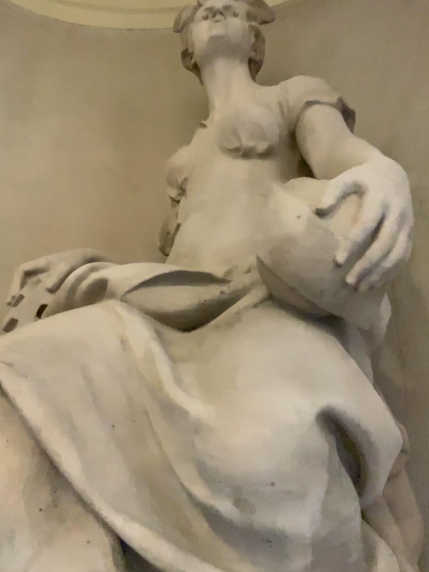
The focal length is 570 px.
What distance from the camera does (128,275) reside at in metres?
1.59

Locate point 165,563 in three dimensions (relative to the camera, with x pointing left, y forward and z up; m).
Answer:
(0.09, 1.03, -0.51)

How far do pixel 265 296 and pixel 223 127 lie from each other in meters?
0.96

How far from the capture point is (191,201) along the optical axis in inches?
82.5

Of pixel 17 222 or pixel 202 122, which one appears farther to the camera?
pixel 202 122

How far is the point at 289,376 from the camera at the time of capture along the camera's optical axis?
1.14m

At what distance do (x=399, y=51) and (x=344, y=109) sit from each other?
808 millimetres

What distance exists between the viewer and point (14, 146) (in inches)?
119

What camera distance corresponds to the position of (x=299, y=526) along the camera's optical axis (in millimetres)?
1079

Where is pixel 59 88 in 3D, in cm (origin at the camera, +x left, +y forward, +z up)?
(90, 329, 114)

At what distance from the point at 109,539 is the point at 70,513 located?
0.10m

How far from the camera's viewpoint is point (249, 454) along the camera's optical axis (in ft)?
3.38

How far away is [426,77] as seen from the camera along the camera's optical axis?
260 centimetres

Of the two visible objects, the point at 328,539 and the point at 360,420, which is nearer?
the point at 328,539

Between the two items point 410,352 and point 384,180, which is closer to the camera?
point 384,180

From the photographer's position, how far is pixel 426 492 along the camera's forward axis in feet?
6.37

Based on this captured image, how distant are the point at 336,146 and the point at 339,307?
70 centimetres

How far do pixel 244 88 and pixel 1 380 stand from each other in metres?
1.74

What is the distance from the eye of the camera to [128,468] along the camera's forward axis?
1.17 meters

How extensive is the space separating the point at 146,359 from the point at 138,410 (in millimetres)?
115

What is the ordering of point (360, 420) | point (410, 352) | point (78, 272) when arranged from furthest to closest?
point (410, 352) → point (78, 272) → point (360, 420)

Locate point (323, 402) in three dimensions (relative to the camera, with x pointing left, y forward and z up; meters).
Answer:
(-0.22, 1.12, -0.23)

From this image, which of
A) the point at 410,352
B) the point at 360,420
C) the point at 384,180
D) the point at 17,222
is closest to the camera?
the point at 360,420
